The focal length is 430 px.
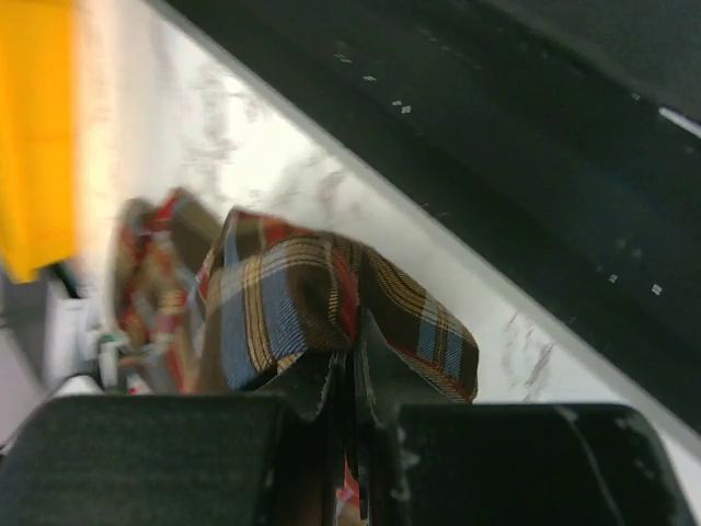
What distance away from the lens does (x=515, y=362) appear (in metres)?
0.21

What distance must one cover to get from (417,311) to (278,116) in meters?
0.16

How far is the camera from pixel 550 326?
199 mm

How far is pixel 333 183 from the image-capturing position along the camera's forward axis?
24.6 cm

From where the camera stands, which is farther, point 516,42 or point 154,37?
point 154,37

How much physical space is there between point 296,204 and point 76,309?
432 mm

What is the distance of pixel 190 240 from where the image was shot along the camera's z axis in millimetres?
321

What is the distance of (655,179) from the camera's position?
152 millimetres

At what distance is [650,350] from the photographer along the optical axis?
178 millimetres

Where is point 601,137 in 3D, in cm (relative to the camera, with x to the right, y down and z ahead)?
(9.1, -4.7, 15.8)

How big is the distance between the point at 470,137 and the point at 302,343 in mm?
130

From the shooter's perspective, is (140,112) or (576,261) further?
(140,112)

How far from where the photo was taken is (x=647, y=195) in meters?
0.15

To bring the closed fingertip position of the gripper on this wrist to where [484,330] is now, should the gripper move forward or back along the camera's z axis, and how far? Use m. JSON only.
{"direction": "forward", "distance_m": 0.070}

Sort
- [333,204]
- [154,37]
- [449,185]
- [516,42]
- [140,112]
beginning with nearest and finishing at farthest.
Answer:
[516,42] → [449,185] → [333,204] → [154,37] → [140,112]

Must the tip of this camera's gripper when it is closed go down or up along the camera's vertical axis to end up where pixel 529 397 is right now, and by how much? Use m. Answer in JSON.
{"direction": "down", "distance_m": 0.048}

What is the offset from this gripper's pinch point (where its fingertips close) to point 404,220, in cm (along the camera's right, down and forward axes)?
(2.7, -4.2, 7.7)

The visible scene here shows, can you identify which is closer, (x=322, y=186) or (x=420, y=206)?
(x=420, y=206)

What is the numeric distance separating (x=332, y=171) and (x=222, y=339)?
146mm

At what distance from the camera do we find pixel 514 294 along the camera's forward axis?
0.670 feet

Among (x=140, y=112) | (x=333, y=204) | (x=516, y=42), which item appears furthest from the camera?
(x=140, y=112)

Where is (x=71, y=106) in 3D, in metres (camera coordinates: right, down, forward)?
(-0.269, -0.149, 0.400)

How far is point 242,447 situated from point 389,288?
0.12m

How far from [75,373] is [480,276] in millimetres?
647

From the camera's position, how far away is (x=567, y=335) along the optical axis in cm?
19.6

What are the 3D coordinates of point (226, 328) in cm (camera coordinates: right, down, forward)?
(-3.7, 1.8, 12.1)

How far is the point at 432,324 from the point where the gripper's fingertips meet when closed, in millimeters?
29
